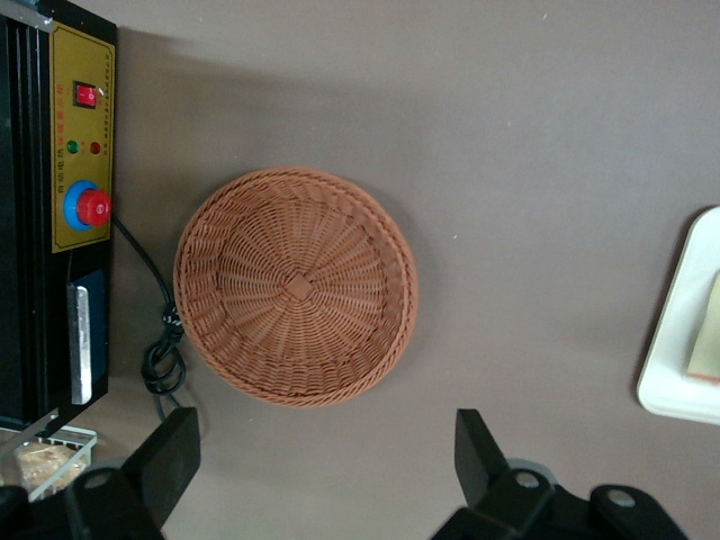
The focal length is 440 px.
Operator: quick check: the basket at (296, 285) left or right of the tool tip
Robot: left
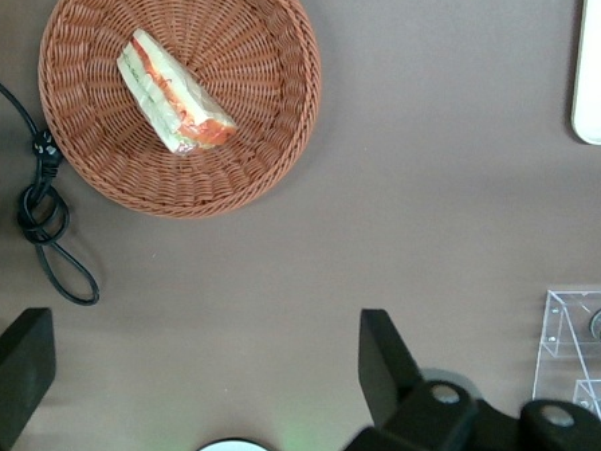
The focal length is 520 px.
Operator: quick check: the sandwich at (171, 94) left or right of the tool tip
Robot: left
